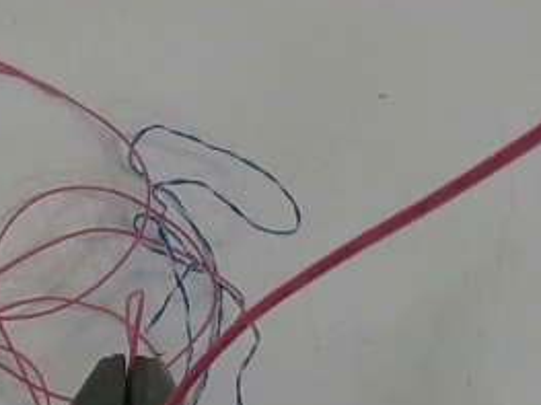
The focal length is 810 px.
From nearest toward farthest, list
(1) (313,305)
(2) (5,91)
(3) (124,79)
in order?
(2) (5,91)
(3) (124,79)
(1) (313,305)

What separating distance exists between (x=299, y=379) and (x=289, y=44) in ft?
0.46

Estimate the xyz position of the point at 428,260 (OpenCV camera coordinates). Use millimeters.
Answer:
(72, 28, 392)

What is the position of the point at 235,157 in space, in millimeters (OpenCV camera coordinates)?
(-14, -17, 322)

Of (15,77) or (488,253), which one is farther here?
(488,253)

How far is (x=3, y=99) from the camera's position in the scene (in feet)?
0.85

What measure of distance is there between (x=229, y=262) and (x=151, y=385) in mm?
190

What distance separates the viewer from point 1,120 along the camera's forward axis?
0.841 feet

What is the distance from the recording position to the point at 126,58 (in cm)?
29.4

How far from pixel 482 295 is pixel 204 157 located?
177 mm

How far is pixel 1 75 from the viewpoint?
0.26m

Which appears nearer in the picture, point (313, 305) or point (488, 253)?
point (313, 305)

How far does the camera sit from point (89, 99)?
0.922 ft

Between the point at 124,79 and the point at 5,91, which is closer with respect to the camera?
the point at 5,91

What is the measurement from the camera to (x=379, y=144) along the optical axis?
38.0cm

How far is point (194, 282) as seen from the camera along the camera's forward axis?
299 millimetres

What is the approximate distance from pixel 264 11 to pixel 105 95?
9.0cm

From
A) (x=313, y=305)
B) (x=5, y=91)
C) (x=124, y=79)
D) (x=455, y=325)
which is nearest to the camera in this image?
(x=5, y=91)

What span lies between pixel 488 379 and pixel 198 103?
0.21 meters

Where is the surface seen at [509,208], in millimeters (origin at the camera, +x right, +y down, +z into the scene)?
(121, 4, 441)

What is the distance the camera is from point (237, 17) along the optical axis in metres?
0.34

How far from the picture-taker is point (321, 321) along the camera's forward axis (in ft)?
1.11

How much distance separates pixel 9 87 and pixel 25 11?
0.092 feet
